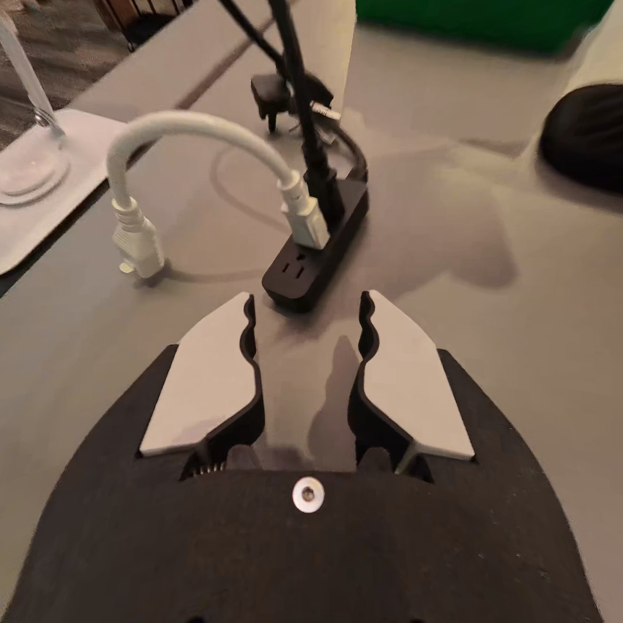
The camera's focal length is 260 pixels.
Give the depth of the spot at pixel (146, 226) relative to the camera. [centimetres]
The depth is 18.5 centimetres.
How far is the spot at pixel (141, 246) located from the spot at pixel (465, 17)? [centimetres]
About 44.6 centimetres.
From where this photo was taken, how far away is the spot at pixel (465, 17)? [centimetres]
The depth is 31.0 centimetres.
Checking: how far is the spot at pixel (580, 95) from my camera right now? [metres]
Approximately 0.241 metres.
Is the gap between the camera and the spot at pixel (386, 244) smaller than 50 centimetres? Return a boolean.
True
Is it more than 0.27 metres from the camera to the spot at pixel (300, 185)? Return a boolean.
False
